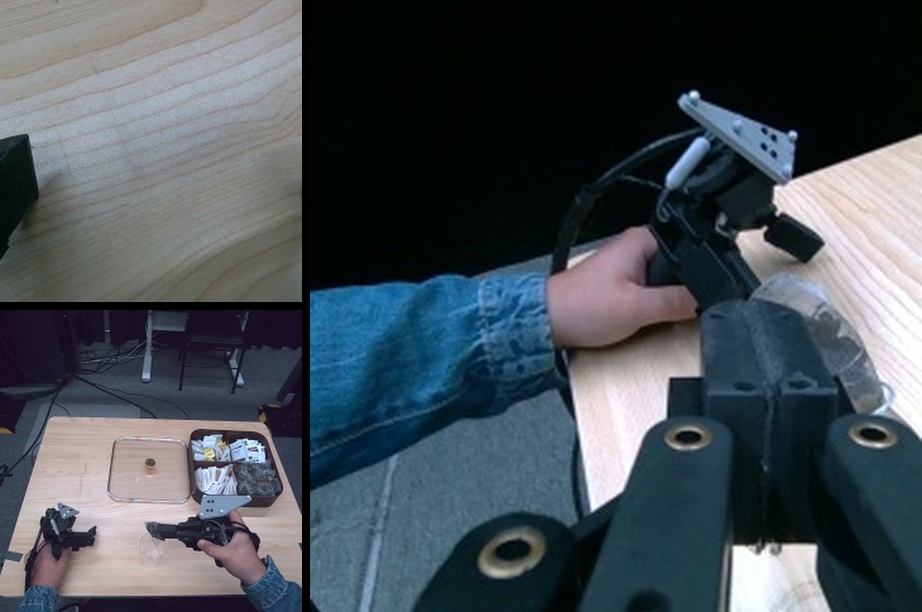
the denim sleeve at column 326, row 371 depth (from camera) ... 13.4 in.
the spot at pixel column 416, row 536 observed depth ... 44.4 in.
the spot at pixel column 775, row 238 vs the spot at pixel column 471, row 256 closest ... The spot at pixel column 775, row 238.
